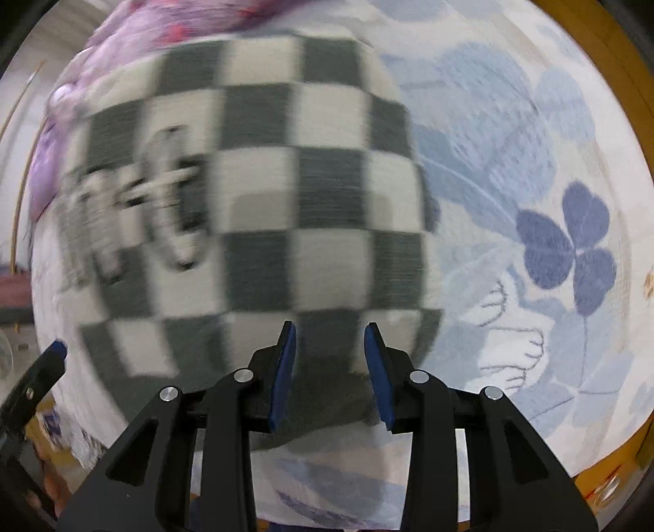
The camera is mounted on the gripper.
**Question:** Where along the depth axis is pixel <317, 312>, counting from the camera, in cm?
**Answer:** From the viewpoint of this photo, pixel <317, 312> is 16 cm away.

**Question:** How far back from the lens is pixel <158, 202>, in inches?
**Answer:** In camera coordinates, pixel <158, 202> has a depth of 5 in.

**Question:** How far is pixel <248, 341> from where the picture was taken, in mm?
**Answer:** Measured from the camera, pixel <248, 341> is 156 mm away.

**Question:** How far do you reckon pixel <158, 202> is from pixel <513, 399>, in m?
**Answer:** In the real scene, pixel <158, 202> and pixel <513, 399> are separated by 0.37 m, point to point.

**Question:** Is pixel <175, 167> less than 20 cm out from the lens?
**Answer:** yes

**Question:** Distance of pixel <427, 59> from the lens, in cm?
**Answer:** Along the camera's viewing axis, pixel <427, 59> is 22 cm out.

